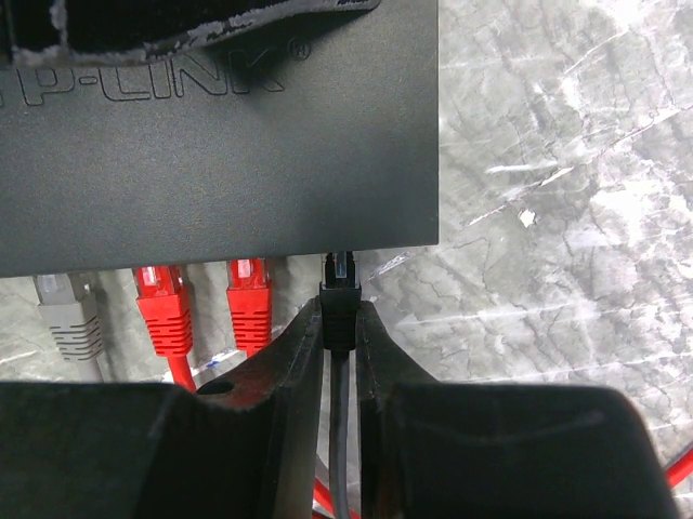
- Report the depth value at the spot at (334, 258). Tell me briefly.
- Depth: 130 mm.
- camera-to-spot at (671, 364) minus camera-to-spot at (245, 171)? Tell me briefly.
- Around 59 mm, I think.
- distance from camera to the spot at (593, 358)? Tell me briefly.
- Depth: 168 mm.
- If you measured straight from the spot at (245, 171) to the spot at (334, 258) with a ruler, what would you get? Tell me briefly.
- 37 mm
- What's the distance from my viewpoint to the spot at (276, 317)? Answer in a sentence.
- That's 153 mm.
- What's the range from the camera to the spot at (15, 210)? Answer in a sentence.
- It's roughly 111 mm from the lens.
